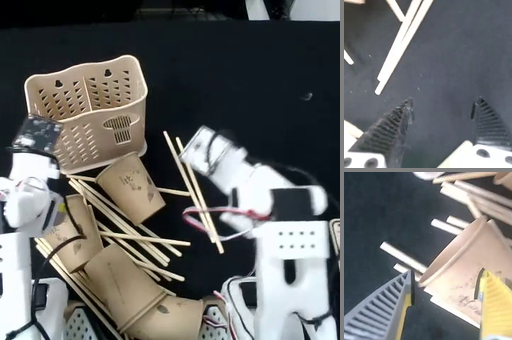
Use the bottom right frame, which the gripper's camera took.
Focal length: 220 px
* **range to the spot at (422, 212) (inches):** 8.8
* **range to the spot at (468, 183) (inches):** 8.2
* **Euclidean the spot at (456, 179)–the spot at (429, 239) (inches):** 2.6
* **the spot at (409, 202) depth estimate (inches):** 8.8
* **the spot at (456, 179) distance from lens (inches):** 8.3
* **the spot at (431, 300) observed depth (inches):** 9.1
